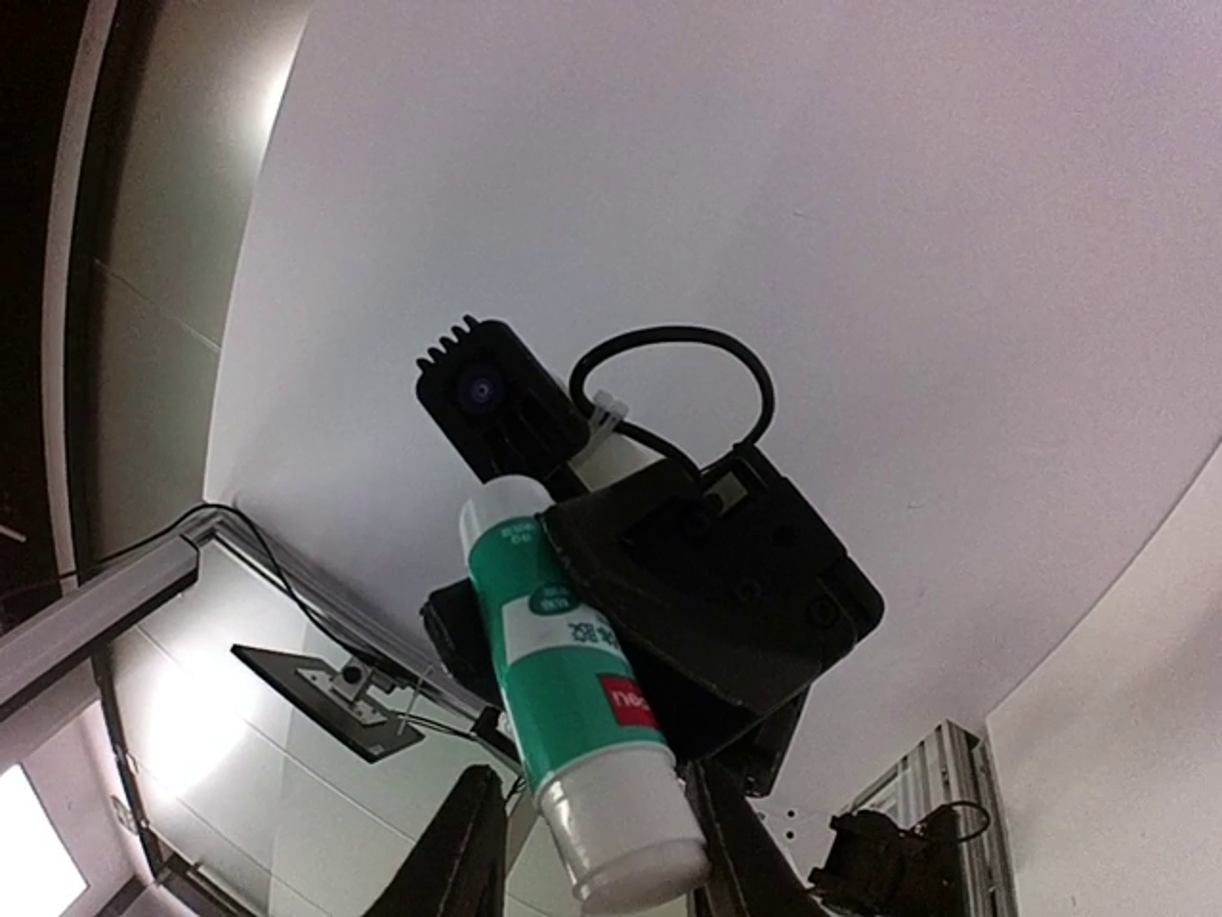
gripper aperture needed for the green label at column 575, row 702? In cm, please. Just the number. -> 1.8
